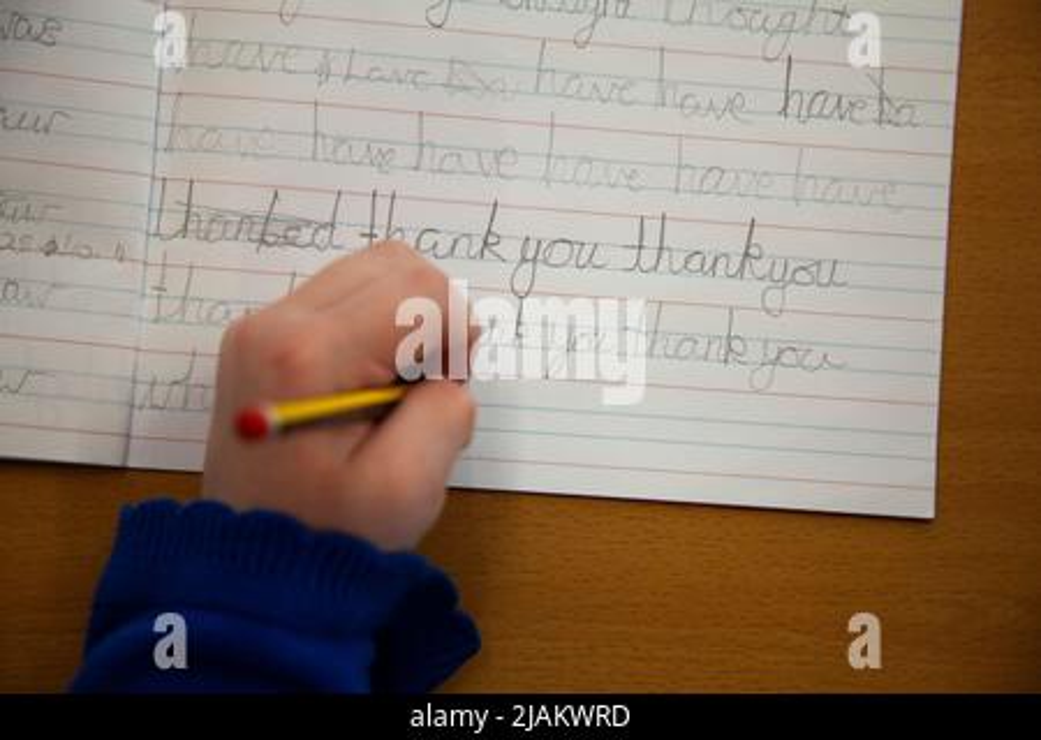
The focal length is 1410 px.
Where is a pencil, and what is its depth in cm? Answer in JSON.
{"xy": [311, 410], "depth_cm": 33.6}
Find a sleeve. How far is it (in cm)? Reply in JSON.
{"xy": [267, 611], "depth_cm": 34.6}
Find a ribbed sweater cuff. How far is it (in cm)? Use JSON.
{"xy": [255, 570], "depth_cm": 34.7}
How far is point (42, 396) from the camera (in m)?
0.422
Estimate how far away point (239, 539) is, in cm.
34.8
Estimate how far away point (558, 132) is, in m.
0.433
